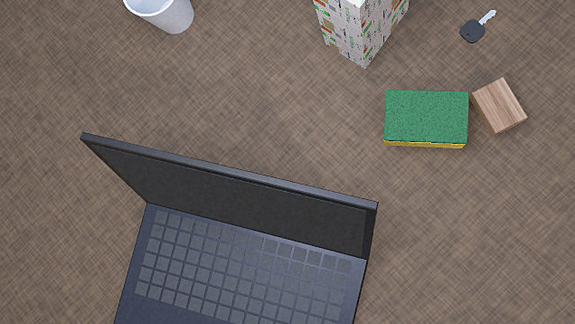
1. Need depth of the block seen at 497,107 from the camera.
59.0 centimeters
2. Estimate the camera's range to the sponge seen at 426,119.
59.2 centimeters
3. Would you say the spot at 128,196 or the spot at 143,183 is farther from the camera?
the spot at 128,196
